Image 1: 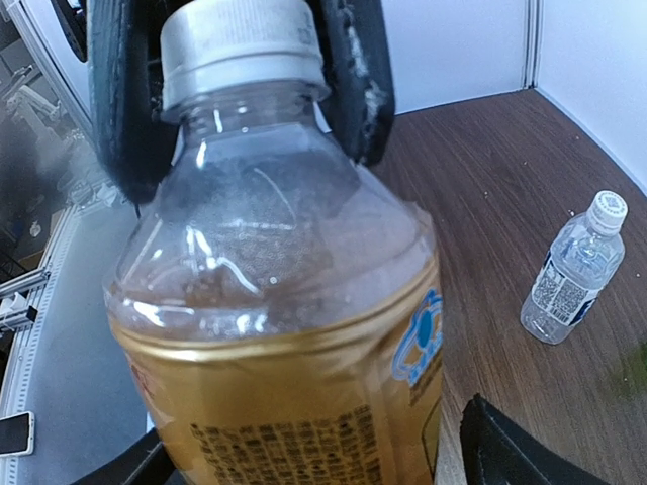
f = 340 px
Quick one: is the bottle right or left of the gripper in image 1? right
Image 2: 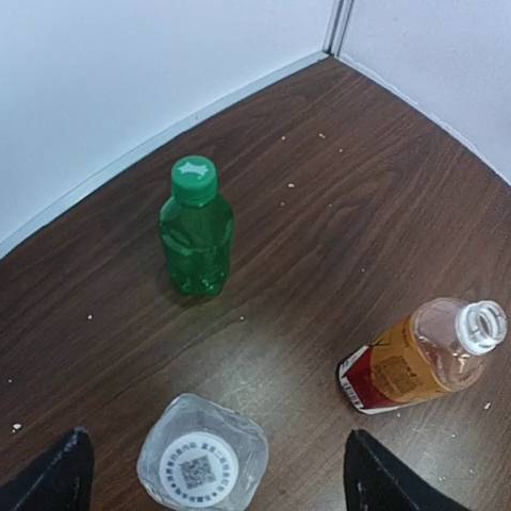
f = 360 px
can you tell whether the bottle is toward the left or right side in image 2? right
